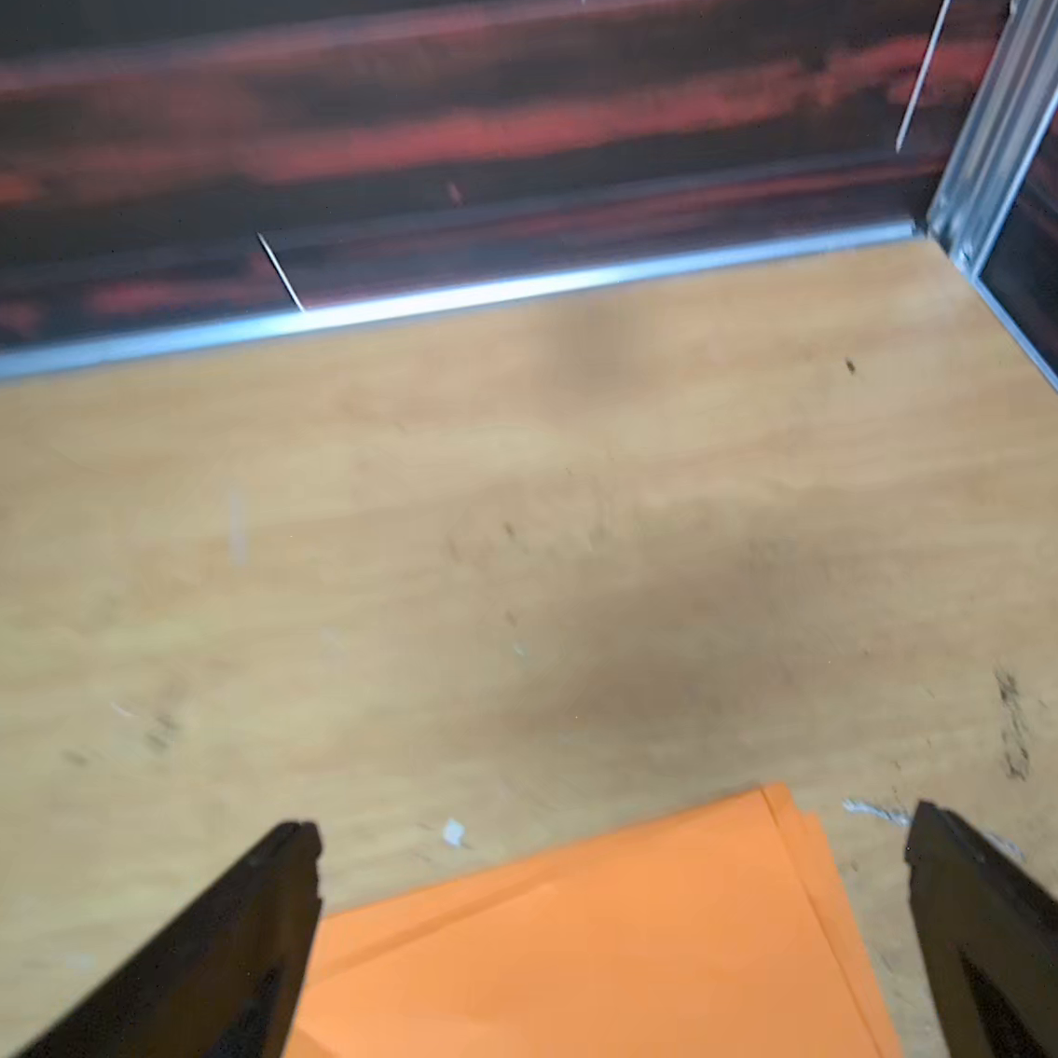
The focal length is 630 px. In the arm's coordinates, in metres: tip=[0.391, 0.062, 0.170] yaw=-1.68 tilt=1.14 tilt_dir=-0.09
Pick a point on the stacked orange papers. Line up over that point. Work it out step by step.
Stacked orange papers: at (594, 947)
Going straight down, the gripper lands at: (622, 956)
Offset right in the picture ≈ -0.010 m
Offset up in the picture ≈ 0.002 m
Picture right, in the arm's axes = (cos(yaw), sin(yaw)) = (cos(-1.68), sin(-1.68)) = (-0.109, -0.994)
Picture up, in the arm's axes = (-sin(yaw), cos(yaw)) = (0.994, -0.109)
Move = offset right × picture right + offset up × picture up = -0.010 × (-0.109, -0.994) + 0.002 × (0.994, -0.109) = (0.003, 0.010) m
New position = tip + move = (0.391, 0.062) + (0.003, 0.010) = (0.394, 0.072) m
Distance to move = √(0.003² + 0.010²) = 0.010 m
Lined up to begin with (within 0.02 m)? 0.010 < 0.02, so yes
